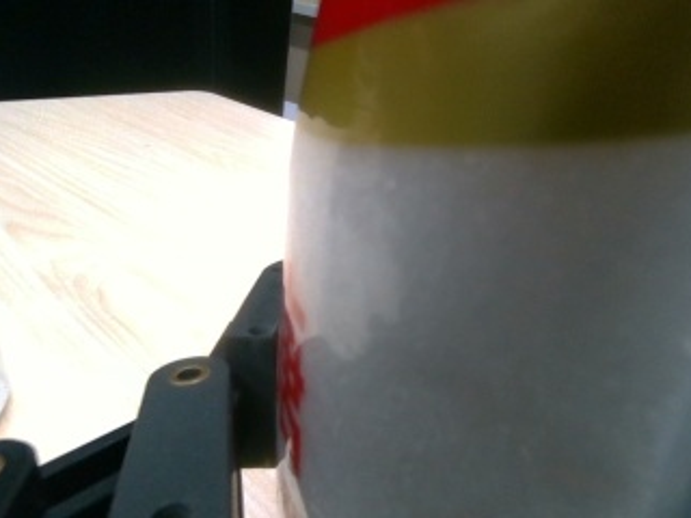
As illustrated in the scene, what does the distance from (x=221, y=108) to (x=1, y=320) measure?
1.528 feet

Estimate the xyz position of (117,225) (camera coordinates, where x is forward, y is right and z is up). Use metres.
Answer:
(0.319, -0.151, 0.022)

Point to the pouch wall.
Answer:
(560, 324)

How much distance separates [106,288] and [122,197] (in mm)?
124

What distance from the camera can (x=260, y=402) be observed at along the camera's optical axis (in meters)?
0.081

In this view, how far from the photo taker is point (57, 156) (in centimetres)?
40.8

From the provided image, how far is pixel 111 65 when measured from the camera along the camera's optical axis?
1.015 m

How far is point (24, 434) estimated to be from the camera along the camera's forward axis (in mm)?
174

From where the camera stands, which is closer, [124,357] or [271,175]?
[124,357]

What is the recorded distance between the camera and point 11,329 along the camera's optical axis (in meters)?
0.220

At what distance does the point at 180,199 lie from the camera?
0.369 m

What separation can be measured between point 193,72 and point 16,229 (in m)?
1.011

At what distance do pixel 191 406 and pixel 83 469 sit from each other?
0.017 m

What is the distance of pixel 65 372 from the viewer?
202 mm

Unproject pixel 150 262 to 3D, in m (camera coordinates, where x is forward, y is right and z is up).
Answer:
(0.284, -0.116, -0.002)

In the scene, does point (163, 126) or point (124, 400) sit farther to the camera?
point (163, 126)

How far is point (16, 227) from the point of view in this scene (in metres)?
0.300

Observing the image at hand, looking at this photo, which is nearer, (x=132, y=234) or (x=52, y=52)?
(x=132, y=234)
